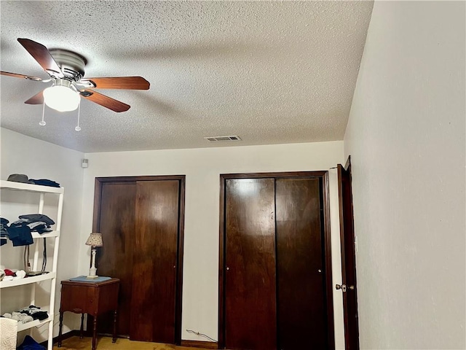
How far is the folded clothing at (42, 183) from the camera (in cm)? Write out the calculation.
Endpoints: (28, 180), (60, 184)
Actual span ≈ 34.0 cm
Apparent span = √((60 - 28)² + (184 - 180)²) = 32 px
Focal length ≈ 330 px
Depth = focal length · actual span / apparent span = 330 · 34.0 / 32 = 350.6 cm
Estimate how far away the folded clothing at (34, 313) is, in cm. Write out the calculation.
Endpoints: (25, 307), (46, 318)
Actual span ≈ 24.1 cm
Apparent span = √((46 - 25)² + (318 - 307)²) = 24 px
Depth = focal length · actual span / apparent span = 330 · 24.1 / 24 = 331.4 cm
